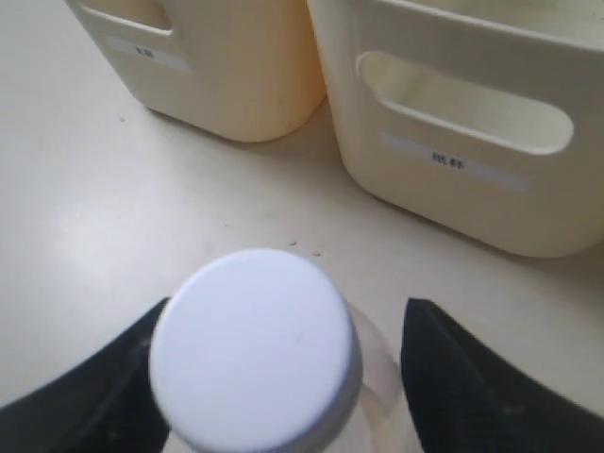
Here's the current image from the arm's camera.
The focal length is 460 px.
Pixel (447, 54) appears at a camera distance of 5.9 in.
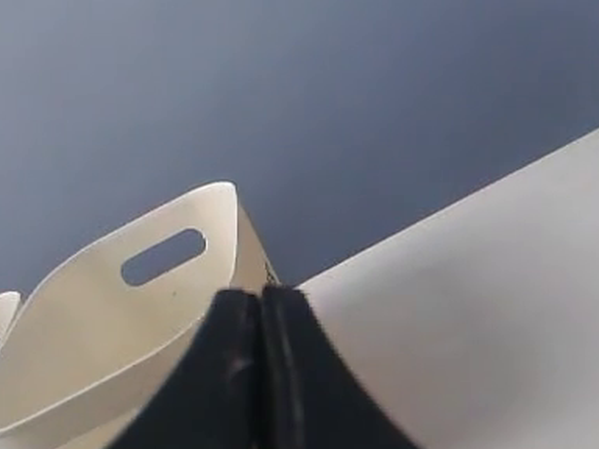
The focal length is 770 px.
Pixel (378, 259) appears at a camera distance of 26.7 in.
